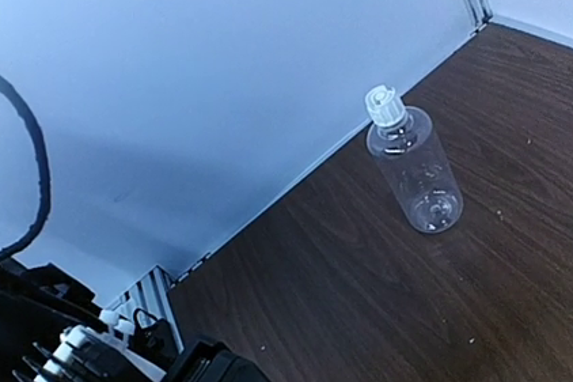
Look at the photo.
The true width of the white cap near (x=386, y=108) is 1.3 inches.
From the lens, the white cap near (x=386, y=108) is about 15.9 inches away.
